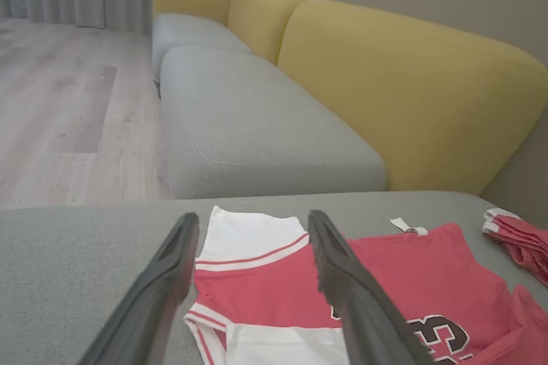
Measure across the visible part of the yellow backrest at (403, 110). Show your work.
Real span ≈ 46.1 cm
Edges: (387, 173), (427, 22)
Span in the image = √((427 - 387)² + (173 - 22)²) = 156 px
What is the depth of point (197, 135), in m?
0.698
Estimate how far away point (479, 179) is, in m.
0.810
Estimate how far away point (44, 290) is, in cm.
28.1
